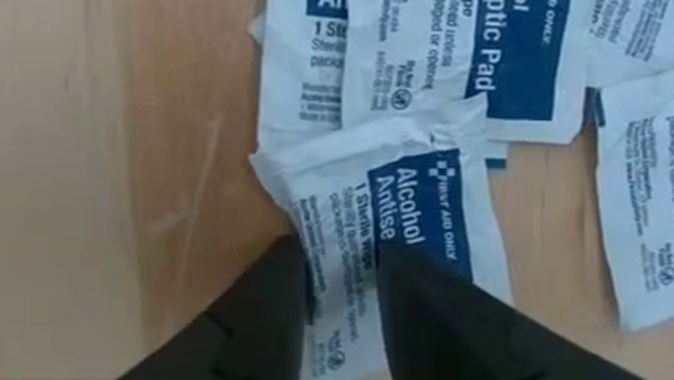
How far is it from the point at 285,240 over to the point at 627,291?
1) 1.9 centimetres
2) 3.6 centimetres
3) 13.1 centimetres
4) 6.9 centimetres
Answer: 4)
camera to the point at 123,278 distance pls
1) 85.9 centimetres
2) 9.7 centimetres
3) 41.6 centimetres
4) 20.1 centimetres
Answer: 2)
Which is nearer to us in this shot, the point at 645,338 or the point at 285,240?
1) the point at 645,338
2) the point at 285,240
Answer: 2)
